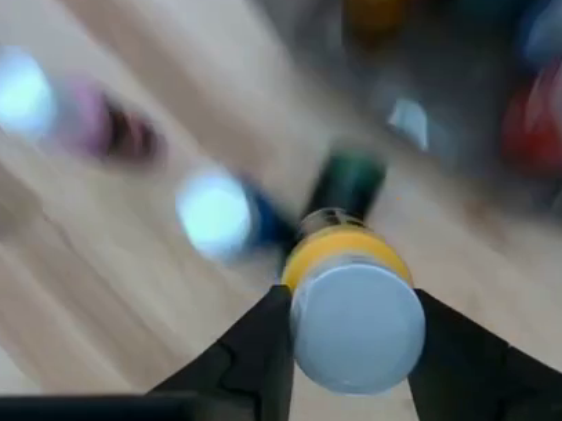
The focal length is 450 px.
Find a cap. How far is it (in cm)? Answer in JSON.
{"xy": [358, 312], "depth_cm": 8.9}
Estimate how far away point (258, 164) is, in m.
0.261
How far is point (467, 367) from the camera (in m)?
0.069
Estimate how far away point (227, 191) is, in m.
0.161
